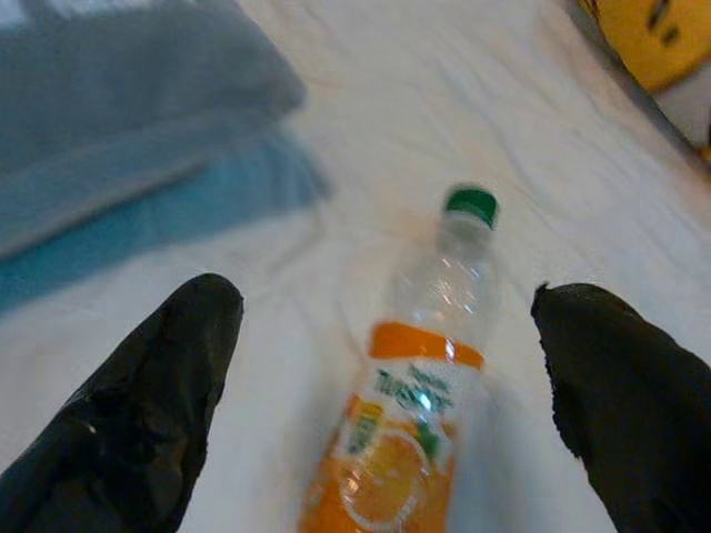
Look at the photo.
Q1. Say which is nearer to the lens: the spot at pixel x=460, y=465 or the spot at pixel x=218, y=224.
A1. The spot at pixel x=460, y=465 is in front.

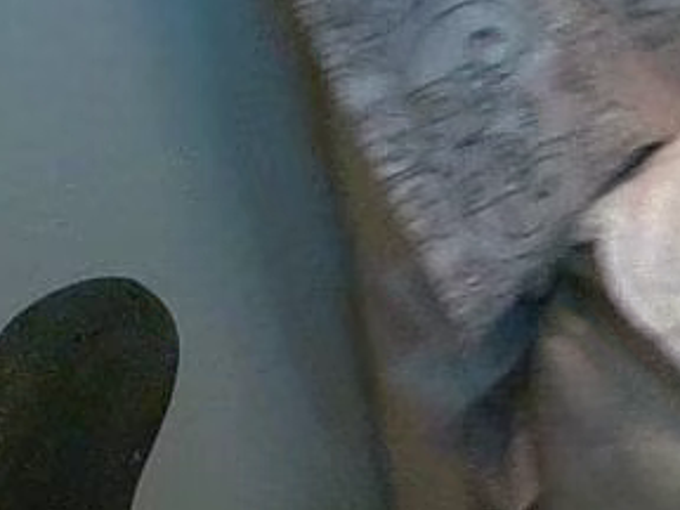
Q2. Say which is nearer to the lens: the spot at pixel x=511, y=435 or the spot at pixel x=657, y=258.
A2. The spot at pixel x=657, y=258 is in front.

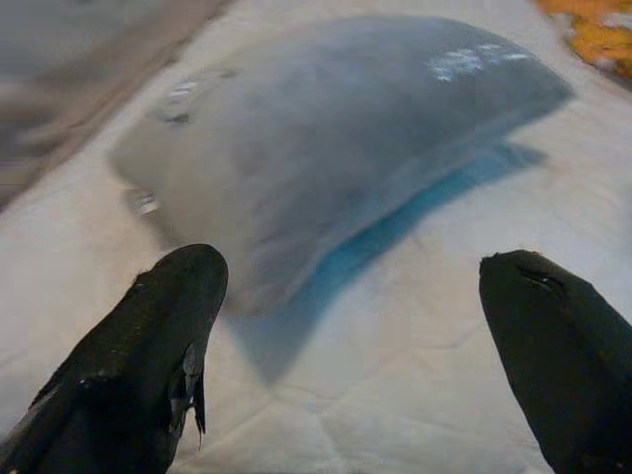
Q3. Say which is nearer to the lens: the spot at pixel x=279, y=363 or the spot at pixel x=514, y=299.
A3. The spot at pixel x=514, y=299 is in front.

